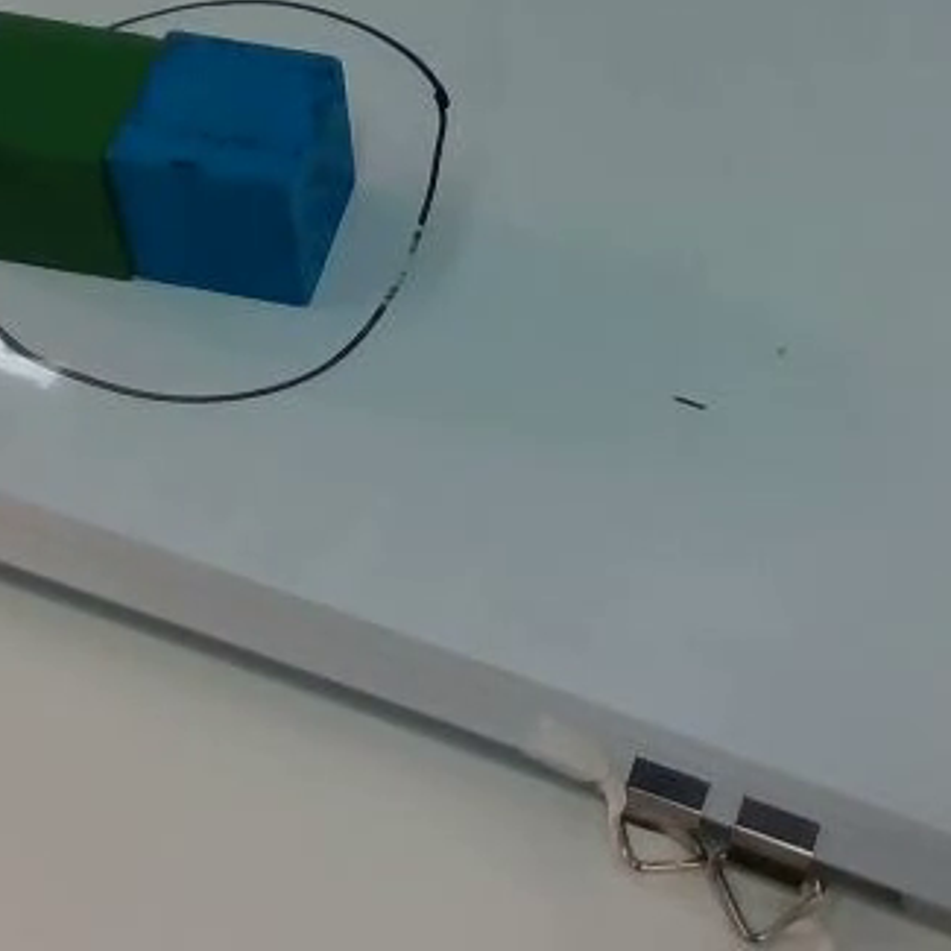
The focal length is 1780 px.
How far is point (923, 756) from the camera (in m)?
0.407
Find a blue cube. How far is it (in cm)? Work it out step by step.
Location: (229, 153)
Endpoints: (210, 287), (251, 45)
Size in pixels = √((251 - 210)² + (287 - 45)²) = 245 px
Physical size ≈ 6.7 cm
Depth = focal length × physical size / size in pixels = 1780 × 6.7 / 245 = 48.7 cm
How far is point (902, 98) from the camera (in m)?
0.547
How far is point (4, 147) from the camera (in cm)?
46.2
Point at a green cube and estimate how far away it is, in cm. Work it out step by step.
Location: (27, 115)
Endpoints: (15, 258), (54, 22)
Size in pixels = √((54 - 15)² + (258 - 22)²) = 239 px
Physical size ≈ 6.6 cm
Depth = focal length × physical size / size in pixels = 1780 × 6.6 / 239 = 49.2 cm
